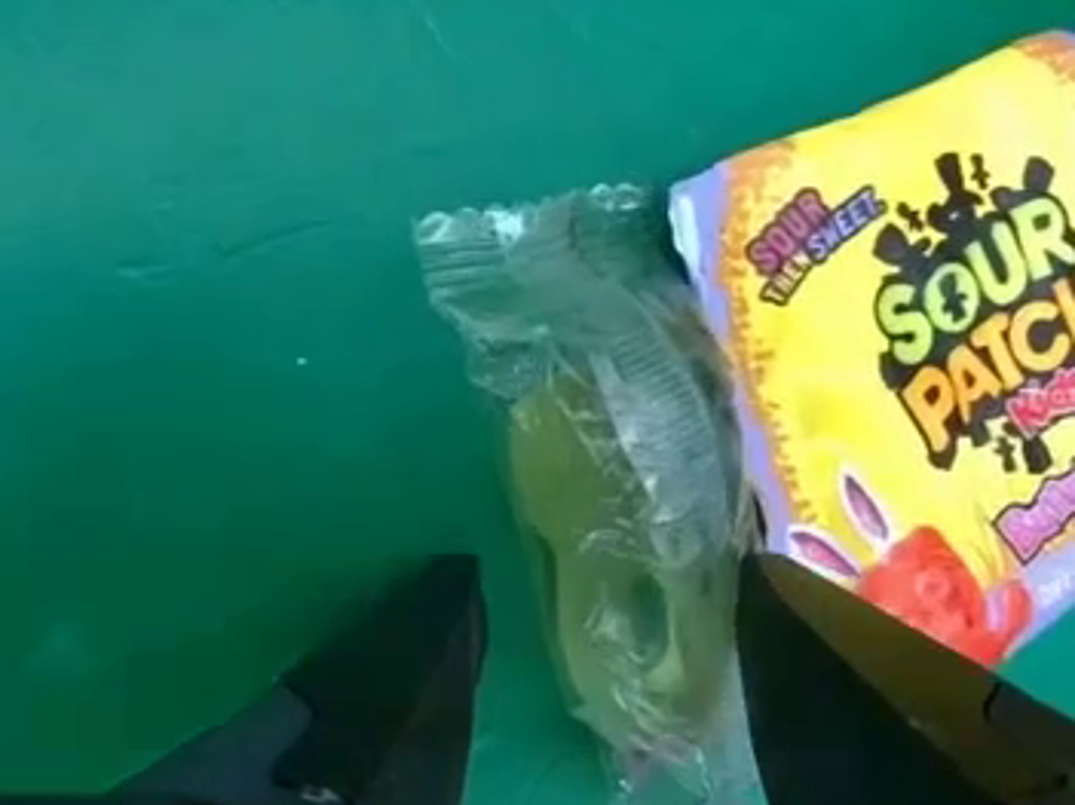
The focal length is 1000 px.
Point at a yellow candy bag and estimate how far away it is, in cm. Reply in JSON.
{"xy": [941, 280], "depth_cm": 12.3}
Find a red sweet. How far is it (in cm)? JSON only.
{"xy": [920, 583], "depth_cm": 12.3}
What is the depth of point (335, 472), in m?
0.102
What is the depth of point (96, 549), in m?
0.093
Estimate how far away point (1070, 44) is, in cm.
13.3
